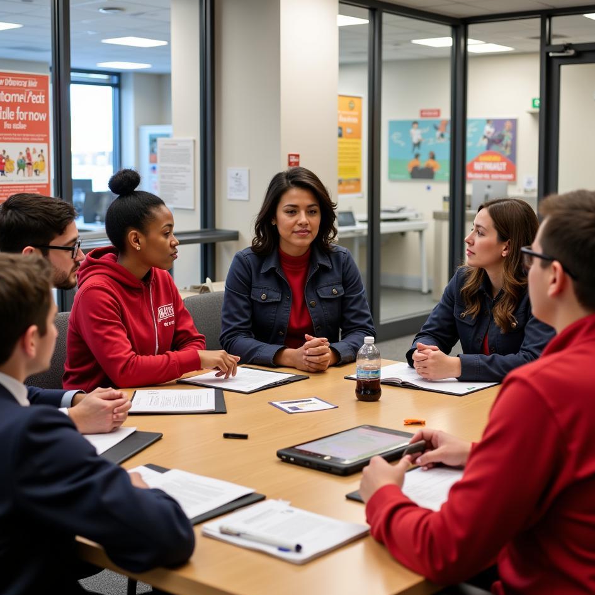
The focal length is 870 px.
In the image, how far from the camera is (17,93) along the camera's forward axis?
4672mm

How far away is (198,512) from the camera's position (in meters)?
1.62

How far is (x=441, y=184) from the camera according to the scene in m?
7.55

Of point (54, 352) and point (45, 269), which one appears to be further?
point (54, 352)

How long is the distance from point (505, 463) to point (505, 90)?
7.41 m

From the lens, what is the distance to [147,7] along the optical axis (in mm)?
5945

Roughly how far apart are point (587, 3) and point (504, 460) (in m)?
6.23

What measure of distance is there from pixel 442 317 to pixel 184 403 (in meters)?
1.12

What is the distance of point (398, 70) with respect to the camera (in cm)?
693

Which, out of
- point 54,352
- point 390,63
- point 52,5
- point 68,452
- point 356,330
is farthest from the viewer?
point 390,63

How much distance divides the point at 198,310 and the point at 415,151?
4.34m

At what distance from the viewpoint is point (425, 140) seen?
291 inches

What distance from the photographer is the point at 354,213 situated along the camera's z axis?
267 inches

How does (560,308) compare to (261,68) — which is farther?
(261,68)

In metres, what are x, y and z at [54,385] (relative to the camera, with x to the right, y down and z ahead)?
(-0.78, 0.28, 2.79)

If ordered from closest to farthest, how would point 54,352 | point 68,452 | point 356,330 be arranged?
point 68,452
point 54,352
point 356,330

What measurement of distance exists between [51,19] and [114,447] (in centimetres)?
358

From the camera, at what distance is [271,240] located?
3.31 meters

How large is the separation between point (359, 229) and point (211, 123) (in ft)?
5.02

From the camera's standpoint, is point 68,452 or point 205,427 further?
point 205,427

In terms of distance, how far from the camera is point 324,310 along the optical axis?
3.28m

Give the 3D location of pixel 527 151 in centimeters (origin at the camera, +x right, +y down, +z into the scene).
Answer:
(215, -137, 815)

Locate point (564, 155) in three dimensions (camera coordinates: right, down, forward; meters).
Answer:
(2.19, -1.16, 7.14)
